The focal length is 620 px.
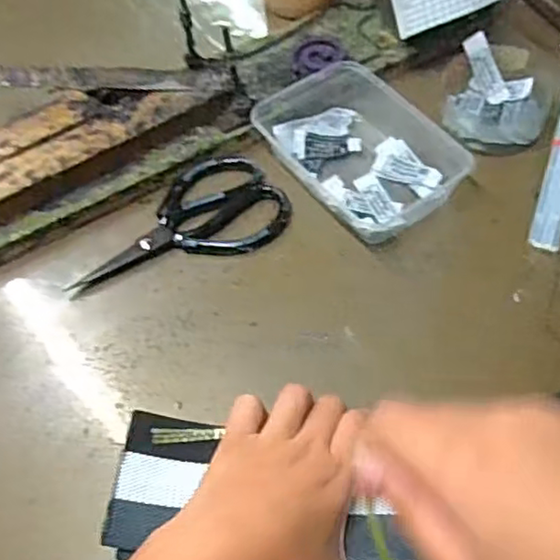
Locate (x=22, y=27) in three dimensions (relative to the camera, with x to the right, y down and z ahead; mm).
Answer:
(-265, -257, 746)

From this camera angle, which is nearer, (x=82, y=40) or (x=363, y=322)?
(x=363, y=322)

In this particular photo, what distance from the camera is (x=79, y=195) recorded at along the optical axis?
1.803 ft

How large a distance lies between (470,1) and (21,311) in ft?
1.543

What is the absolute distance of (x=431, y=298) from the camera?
0.479m

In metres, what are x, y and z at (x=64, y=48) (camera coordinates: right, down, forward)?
(-0.221, -0.236, 0.738)

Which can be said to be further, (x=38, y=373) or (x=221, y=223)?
(x=221, y=223)

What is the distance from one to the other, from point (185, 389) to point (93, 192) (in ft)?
0.642

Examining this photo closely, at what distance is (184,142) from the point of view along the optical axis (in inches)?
22.70

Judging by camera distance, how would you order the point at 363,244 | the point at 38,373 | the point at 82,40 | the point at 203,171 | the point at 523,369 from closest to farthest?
the point at 523,369, the point at 38,373, the point at 363,244, the point at 203,171, the point at 82,40

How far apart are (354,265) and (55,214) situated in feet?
0.808

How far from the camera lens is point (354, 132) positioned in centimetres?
59.2

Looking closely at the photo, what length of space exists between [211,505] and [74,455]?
19.3 cm

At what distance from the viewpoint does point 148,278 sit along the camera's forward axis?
52.2 centimetres

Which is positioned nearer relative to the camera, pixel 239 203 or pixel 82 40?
pixel 239 203

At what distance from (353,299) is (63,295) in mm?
228

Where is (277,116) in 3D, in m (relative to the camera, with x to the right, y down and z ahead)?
(0.001, -0.143, 0.600)

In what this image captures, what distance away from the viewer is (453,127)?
1.888 ft

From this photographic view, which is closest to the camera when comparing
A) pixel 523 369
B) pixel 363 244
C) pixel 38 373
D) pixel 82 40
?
pixel 523 369

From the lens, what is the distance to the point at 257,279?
51.2cm

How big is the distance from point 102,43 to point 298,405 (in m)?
0.556

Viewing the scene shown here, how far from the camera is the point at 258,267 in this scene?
519mm

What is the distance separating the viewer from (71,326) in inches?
19.51
